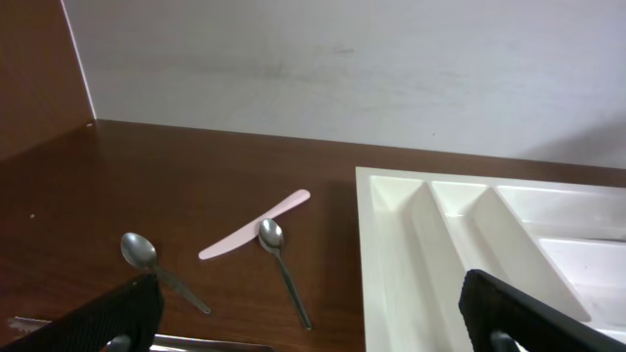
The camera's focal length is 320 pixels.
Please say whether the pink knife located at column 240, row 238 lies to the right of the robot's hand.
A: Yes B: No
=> B
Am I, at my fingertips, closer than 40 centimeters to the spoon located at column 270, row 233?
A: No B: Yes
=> B
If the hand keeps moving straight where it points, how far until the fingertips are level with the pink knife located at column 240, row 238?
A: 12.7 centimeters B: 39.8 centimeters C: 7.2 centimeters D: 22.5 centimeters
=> D
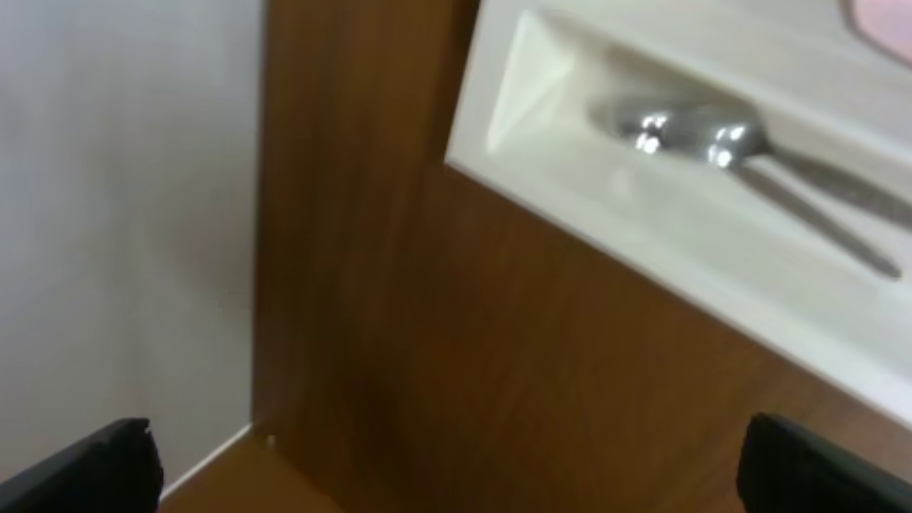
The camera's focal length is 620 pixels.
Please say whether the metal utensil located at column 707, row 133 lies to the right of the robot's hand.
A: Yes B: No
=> A
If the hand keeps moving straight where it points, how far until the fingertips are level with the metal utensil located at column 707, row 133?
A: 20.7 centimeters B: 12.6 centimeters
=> A
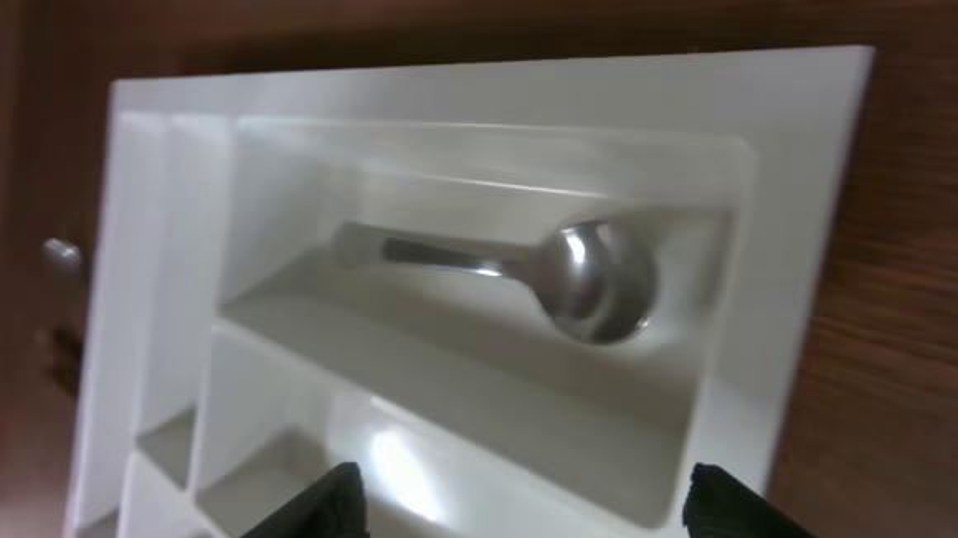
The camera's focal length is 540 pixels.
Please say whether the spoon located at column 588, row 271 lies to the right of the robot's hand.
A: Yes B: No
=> A
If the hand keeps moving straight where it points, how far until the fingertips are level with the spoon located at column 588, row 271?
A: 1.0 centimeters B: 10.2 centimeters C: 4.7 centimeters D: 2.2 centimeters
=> B
